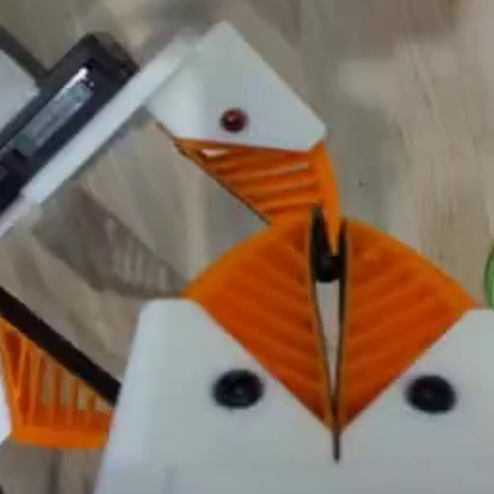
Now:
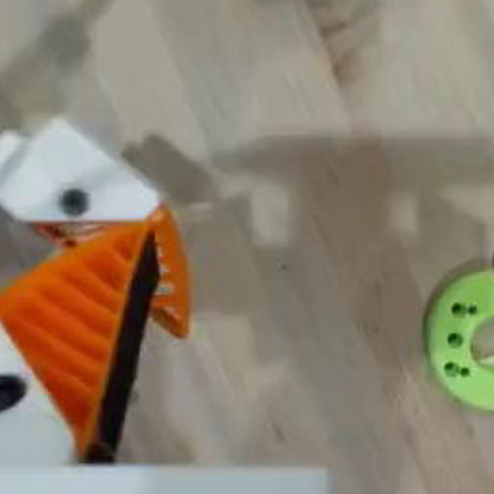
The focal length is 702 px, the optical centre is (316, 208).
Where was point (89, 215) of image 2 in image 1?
[244, 138]
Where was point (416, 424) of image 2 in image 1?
hidden
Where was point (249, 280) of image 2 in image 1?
hidden
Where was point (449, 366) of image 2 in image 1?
out of view
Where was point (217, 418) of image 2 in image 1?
hidden
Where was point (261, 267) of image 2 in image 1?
[335, 181]
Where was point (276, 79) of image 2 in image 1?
out of view
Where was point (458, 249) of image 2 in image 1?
out of view
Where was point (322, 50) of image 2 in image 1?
out of view
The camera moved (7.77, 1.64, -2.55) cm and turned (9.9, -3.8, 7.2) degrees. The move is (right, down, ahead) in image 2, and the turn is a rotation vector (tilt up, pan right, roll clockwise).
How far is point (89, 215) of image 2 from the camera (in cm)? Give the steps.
Same point in image 1: (244, 138)
Lens distortion: small
Corrected for the turn = (244, 138) rotated by (-9.9, 3.8, -7.2) degrees = (290, 266)
Disparity in x = 290 - 89 = 201 px
Pixels from centre = 290 - 316 = -26 px
Depth = (focal length · move right - pixels from centre · move ahead) / disparity = (702 · 7.77 - (-26) · (-2.55)) / 201 = (5454.54 - 66.3) / 201 = 5388.24 / 201 = 26.8 cm
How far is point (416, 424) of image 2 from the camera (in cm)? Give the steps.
Same point in image 1: hidden, so can't triangulate
Depth by eye ≈ 46.7 cm
